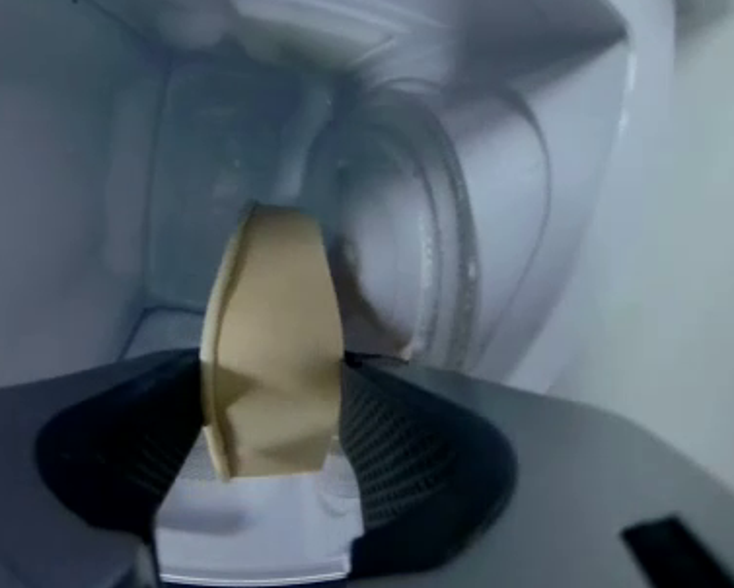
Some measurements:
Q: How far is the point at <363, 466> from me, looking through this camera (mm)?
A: ~95 mm
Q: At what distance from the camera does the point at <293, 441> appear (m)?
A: ~0.103 m
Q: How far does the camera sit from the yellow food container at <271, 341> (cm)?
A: ~9.6 cm
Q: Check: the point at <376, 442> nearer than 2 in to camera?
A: No
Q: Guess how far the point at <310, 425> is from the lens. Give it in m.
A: ~0.104 m
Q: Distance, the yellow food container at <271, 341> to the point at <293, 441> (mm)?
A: ~38 mm
